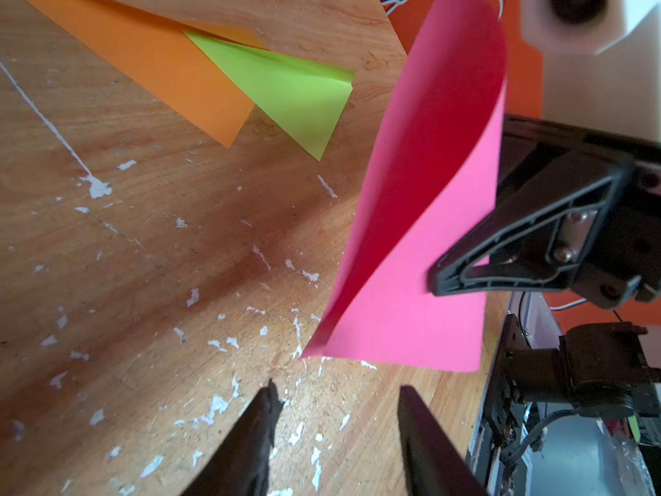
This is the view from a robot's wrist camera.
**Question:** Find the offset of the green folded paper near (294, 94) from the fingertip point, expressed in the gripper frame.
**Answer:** left: 4.0 cm, up: 8.6 cm, forward: 26.3 cm

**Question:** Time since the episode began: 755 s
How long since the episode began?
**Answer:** 755 seconds

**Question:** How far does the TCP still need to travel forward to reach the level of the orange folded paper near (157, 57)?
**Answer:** 18.0 cm

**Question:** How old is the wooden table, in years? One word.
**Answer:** Unknown

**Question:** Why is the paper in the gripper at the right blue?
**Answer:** It isn't blue; the paper in that gripper is pink.

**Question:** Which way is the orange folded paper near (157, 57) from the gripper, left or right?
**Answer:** left

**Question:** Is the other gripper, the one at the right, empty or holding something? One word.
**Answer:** Holding

